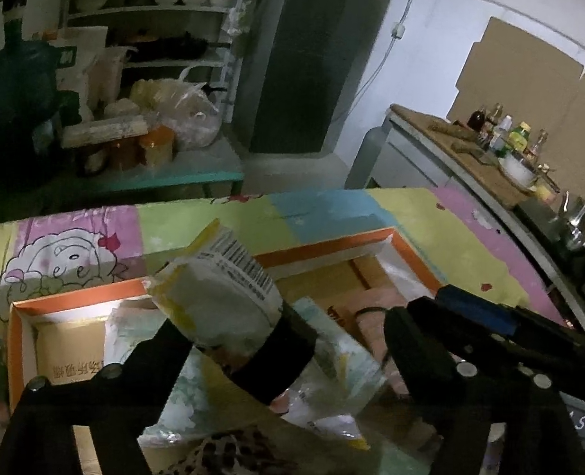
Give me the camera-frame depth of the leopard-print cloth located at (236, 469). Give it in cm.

About 9.1 cm from the camera.

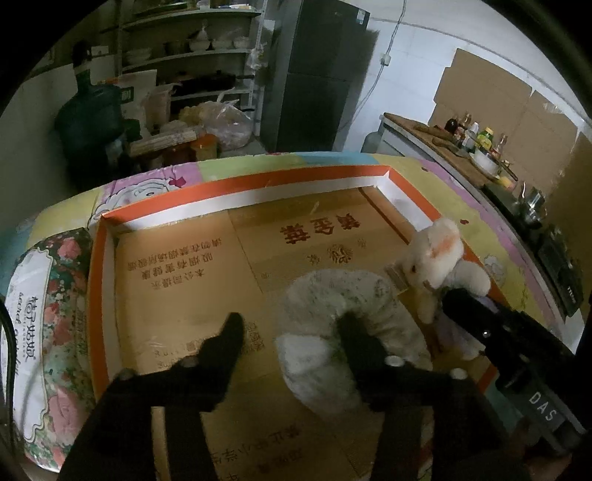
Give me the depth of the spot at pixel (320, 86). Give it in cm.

About 138.2 cm from the camera.

